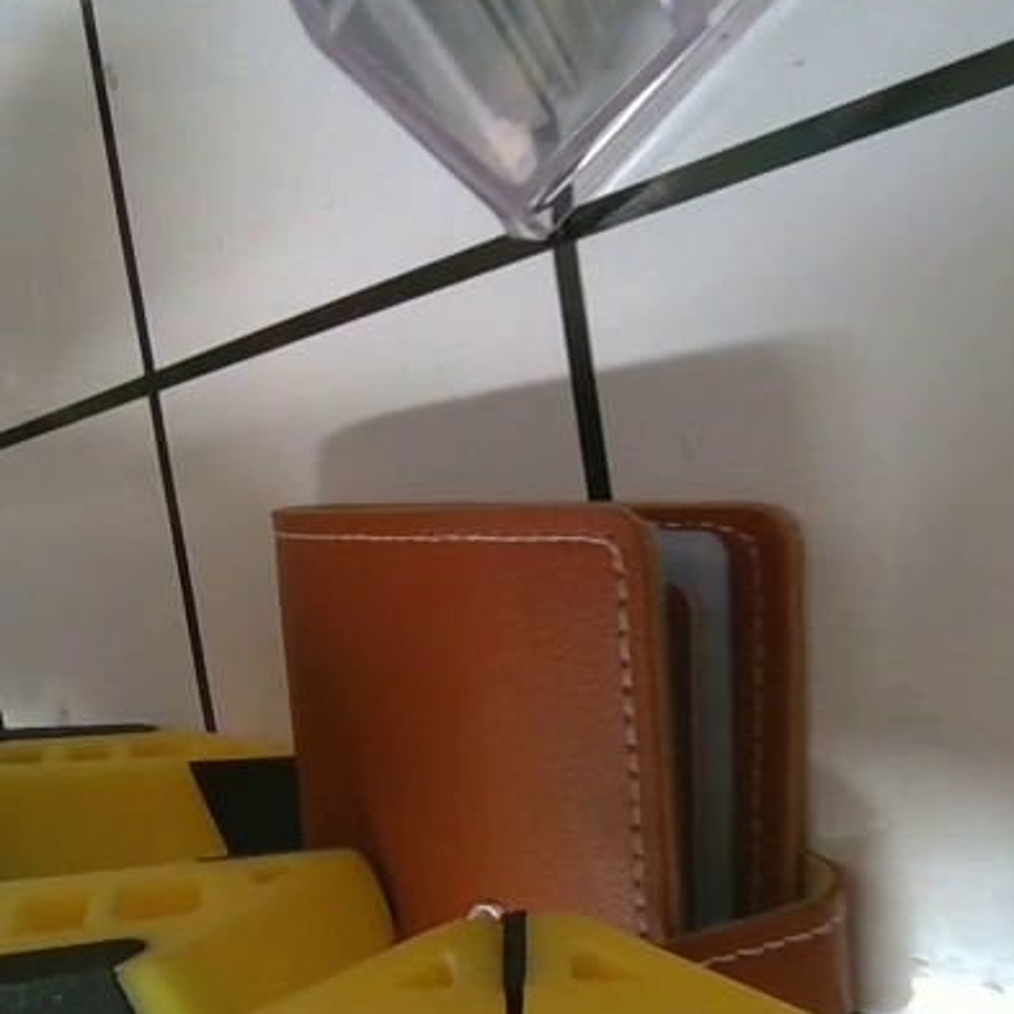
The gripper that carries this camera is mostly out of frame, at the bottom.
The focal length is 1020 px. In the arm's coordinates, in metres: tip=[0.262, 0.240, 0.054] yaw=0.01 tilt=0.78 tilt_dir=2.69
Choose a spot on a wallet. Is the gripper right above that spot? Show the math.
Wallet: at (514, 687)
Spot straight below the gripper: (633, 903)
Error right in the picture: about -0.017 m
Error up in the picture: about 0.021 m
Picture right, in the arm's axes = (cos(yaw), sin(yaw)) = (cos(0.01), sin(0.01)) = (1.000, 0.010)
Picture up, in the arm's axes = (-sin(yaw), cos(yaw)) = (-0.010, 1.000)
Move = error right * picture right + error up * picture up = -0.017 * (1.000, 0.010) + 0.021 * (-0.010, 1.000) = (-0.017, 0.021) m
Target = tip + move = (0.262, 0.240) + (-0.017, 0.021) = (0.245, 0.261) m
Distance to move = sqrt((-0.017)^2 + 0.021^2) = 0.027 m
Lined up (within 0.02 m)? 0.027 >= 0.02, so no
